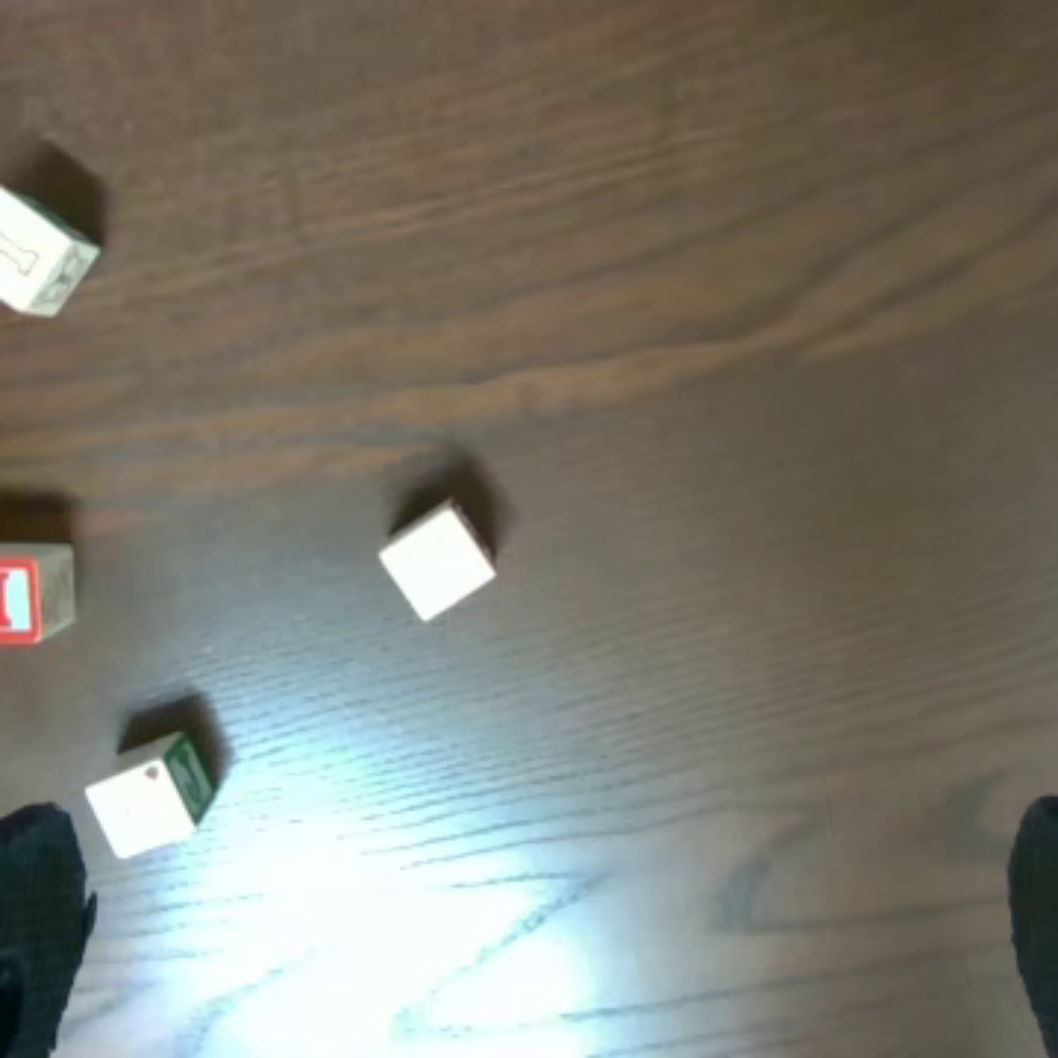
Query: Jaw opening for the pale block near x=433, y=556? I need it in inches.
Result: 1.2
Query: From where this photo was taken, how far away is the pale block near x=433, y=556? I need it in inches.
Result: 13.1
